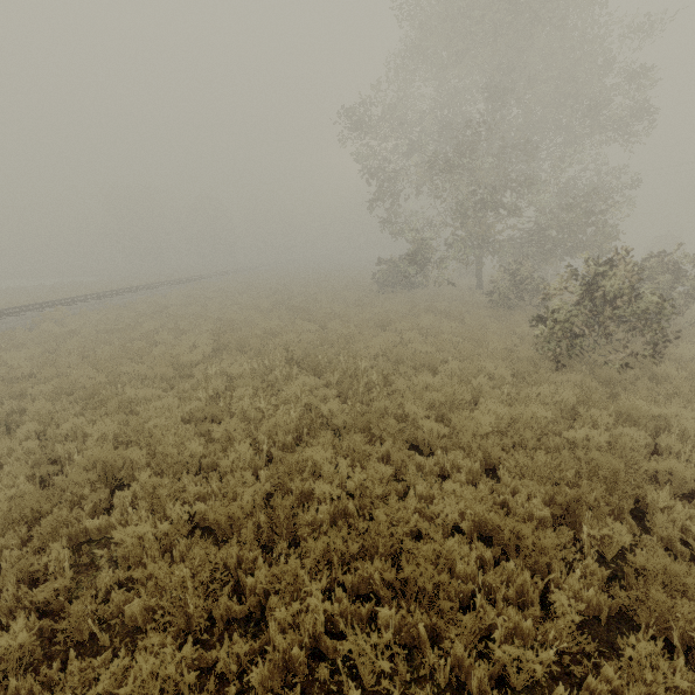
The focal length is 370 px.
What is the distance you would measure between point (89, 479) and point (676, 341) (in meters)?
15.7

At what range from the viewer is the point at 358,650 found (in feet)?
10.6

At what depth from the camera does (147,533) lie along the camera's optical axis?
4764 mm

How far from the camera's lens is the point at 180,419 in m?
7.91

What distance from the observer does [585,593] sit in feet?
12.5

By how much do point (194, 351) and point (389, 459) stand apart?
26.4ft

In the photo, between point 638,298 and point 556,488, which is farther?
point 638,298

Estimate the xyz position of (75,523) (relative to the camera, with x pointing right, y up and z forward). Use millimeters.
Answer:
(-3592, -2325, 4907)

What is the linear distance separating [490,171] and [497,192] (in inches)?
88.8

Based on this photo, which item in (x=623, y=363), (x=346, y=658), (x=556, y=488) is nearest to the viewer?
(x=346, y=658)

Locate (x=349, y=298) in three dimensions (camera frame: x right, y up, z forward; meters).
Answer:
(0.14, 3.14, 23.85)

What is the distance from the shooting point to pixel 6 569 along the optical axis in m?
4.34

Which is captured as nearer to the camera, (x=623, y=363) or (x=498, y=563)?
(x=498, y=563)

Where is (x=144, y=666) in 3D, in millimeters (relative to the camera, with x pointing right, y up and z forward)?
(-1622, -2542, 2982)

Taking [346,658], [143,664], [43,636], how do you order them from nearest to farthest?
[143,664]
[346,658]
[43,636]

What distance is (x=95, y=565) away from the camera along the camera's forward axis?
15.2ft

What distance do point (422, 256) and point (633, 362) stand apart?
11688 millimetres

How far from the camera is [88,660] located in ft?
11.0

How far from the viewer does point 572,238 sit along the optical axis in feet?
61.3

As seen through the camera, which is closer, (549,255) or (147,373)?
(147,373)

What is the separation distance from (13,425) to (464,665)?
981 cm

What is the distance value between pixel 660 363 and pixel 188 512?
1173 centimetres
